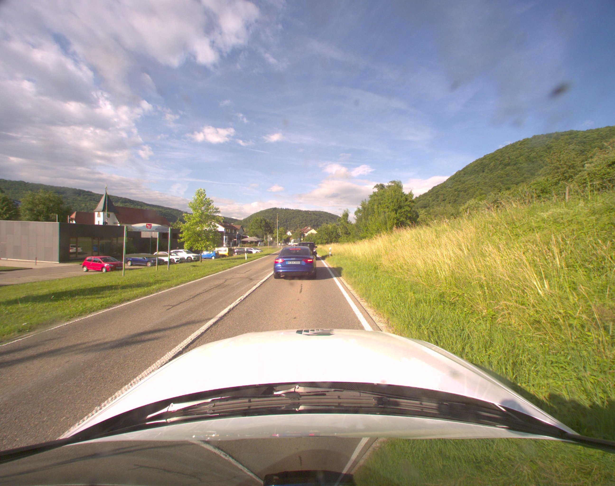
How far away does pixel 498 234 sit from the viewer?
7.91m

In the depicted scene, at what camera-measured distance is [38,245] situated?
29.0 metres

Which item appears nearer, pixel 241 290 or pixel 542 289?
pixel 542 289

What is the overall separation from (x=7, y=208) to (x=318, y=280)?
66510 mm

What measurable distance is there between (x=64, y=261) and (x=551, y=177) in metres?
72.6

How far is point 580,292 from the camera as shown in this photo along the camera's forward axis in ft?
12.3

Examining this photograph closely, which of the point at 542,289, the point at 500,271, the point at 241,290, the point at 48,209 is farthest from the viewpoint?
the point at 48,209

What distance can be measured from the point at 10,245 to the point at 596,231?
170 ft

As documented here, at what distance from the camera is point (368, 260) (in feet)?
44.2

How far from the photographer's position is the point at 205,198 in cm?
2514

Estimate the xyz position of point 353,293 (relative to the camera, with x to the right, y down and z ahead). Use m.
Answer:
(1.27, 1.55, 6.95)

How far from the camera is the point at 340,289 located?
7.45m

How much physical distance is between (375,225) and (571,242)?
58.9 feet

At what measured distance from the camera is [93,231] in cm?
3208

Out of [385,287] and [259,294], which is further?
[259,294]

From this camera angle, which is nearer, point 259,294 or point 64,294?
point 259,294

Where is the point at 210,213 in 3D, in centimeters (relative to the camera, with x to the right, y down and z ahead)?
(-1096, -303, 2483)

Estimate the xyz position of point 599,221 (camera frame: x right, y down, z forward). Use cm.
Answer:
(697, -48, 557)

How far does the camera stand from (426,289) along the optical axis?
6349 mm

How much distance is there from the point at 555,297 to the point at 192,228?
26.4 m

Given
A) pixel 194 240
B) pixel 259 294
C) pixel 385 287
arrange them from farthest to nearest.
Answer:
pixel 194 240 > pixel 259 294 > pixel 385 287

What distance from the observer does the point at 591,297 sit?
11.2ft

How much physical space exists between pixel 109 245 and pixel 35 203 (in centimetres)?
4430
